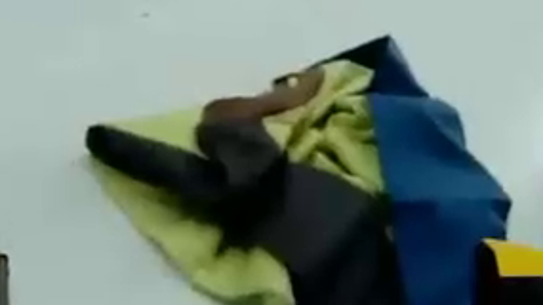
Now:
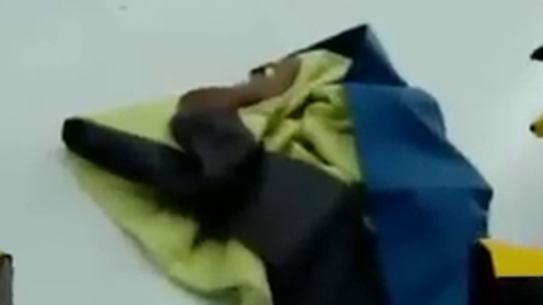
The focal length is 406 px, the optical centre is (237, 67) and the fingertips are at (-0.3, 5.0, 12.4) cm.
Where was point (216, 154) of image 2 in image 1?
[240, 163]
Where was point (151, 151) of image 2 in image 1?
[176, 159]
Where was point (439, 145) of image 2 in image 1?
[459, 156]
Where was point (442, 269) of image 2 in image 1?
[462, 279]
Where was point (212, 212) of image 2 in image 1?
[236, 220]
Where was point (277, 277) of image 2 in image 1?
[300, 285]
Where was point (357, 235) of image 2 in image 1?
[380, 245]
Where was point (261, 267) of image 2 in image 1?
[285, 275]
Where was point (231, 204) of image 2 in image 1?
[255, 213]
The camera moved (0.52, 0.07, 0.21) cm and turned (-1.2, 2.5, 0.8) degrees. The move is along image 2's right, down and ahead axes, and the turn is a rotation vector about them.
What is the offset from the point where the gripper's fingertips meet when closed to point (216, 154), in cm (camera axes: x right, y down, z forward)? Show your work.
In image 1: (240, 163)
Lens distortion: small
With the camera's turn undone = (240, 163) rotated by (1.2, -2.5, -0.8) degrees = (224, 154)
Parallax in x = 224 − 216 = 8 px, too small to triangulate
Depth ≈ 23.6 cm
Right of the camera = (x − centre x) × depth ÷ focal length = (216 − 237) × 23.6 ÷ 406 = -1.2 cm
Down from the camera = (y − centre y) × depth ÷ focal length = (154 − 67) × 23.6 ÷ 406 = 5.1 cm
Offset = (right, down, depth) − fingertips = (-1.2, 5.1, 23.6) − (-0.3, 5.0, 12.4) = (-0.9, 0.1, 11.2) cm
Between the fingers? no
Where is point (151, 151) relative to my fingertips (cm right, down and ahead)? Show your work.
In image 1: (176, 159)
Lens distortion: small
With the camera's turn undone = (176, 159) rotated by (1.2, -2.5, -0.8) degrees = (159, 152)
Parallax in x = 159 − 151 = 8 px, too small to triangulate
Depth ≈ 24.1 cm
Right of the camera ≈ -5.3 cm
Down from the camera ≈ 5.1 cm
Offset = (right, down, depth) − fingertips = (-5.3, 5.1, 24.1) − (-0.3, 5.0, 12.4) = (-5.0, 0.1, 11.7) cm
Between the fingers? no
